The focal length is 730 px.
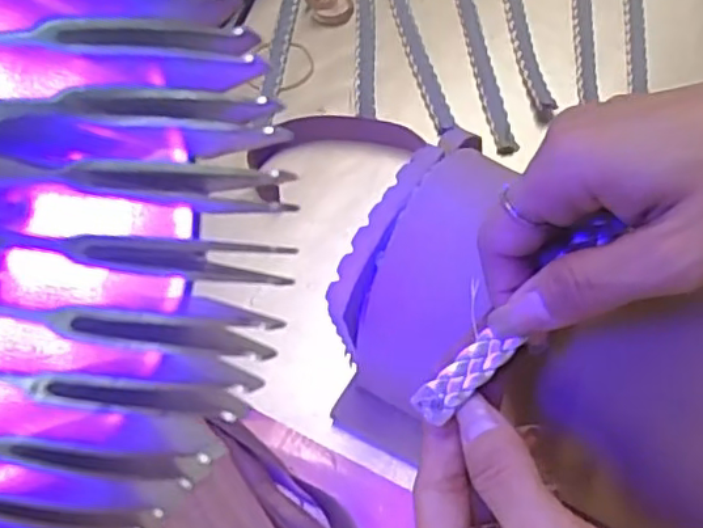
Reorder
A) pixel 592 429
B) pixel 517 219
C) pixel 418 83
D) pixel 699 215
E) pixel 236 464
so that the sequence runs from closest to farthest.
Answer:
pixel 699 215, pixel 517 219, pixel 592 429, pixel 236 464, pixel 418 83

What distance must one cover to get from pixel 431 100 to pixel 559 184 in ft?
0.849

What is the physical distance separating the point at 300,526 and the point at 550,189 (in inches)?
7.34

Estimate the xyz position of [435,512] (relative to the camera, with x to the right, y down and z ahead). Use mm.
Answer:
(28, 80, 235)

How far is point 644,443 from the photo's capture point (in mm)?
266

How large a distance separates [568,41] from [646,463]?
302 millimetres

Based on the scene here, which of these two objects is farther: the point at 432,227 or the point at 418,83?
the point at 418,83

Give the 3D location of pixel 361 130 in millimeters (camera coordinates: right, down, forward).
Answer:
(8, -80, 441)

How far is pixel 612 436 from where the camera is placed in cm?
27.2

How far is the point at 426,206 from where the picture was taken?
0.957ft

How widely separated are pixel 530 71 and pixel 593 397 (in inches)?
10.25

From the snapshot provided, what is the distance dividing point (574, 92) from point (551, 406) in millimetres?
242

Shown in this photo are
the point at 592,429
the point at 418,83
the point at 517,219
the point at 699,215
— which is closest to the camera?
the point at 699,215

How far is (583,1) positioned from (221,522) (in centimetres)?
39.4

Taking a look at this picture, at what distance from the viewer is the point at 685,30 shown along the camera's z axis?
467 millimetres

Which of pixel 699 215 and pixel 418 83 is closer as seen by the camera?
pixel 699 215

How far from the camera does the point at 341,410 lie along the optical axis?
0.363m

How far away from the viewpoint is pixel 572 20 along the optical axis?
0.478 m

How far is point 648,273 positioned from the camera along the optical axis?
204 millimetres

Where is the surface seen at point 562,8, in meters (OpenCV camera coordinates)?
(0.145, -0.175, 0.486)

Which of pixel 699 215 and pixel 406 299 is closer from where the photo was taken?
pixel 699 215

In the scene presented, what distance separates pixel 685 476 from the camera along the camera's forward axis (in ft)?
0.859

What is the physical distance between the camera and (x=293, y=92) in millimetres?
481
